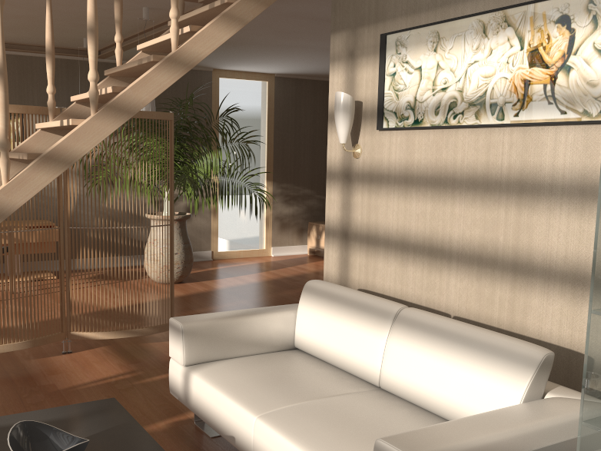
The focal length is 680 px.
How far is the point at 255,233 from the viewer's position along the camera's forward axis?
9.06m

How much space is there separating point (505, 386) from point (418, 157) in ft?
4.49

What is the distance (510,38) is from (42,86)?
591 centimetres

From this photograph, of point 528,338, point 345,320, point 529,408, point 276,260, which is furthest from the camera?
point 276,260

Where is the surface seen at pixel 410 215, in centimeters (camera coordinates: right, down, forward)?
(55, -5, 345)

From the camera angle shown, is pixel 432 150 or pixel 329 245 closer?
pixel 432 150

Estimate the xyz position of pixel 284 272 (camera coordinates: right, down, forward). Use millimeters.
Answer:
(-186, 549, 7956)

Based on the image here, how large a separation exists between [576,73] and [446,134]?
715 mm

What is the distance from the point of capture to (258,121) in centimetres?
892

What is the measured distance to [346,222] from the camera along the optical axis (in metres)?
3.90

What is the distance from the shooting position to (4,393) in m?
3.76

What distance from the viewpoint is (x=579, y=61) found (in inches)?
103

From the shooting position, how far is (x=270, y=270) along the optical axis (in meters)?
8.09

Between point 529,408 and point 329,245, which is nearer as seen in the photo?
point 529,408

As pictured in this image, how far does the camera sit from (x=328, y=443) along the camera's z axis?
2319 millimetres

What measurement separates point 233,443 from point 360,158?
1.74 meters

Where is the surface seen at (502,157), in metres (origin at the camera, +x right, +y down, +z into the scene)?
(0.86, -0.29, 2.95)

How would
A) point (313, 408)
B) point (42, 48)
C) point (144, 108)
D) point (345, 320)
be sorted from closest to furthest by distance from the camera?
point (313, 408) < point (345, 320) < point (144, 108) < point (42, 48)

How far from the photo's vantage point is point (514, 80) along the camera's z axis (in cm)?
286

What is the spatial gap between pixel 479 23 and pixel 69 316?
3163 mm

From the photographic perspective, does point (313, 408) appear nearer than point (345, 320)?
Yes

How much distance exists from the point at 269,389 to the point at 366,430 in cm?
55

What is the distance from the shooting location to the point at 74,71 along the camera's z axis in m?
7.60
